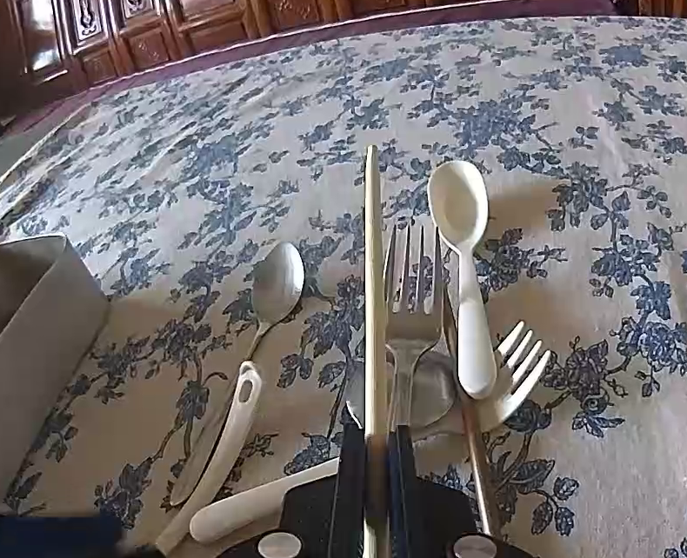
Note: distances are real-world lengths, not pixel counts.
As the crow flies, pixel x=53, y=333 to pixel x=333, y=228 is 172 mm.
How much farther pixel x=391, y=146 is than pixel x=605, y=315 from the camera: 161 mm.
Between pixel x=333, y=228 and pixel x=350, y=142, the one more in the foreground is pixel x=333, y=228.
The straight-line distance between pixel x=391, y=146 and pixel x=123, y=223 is 216 mm.
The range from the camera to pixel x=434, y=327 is 228 mm.
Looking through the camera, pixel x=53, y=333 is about 265 mm away.
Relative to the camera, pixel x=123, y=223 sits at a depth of 399 mm.
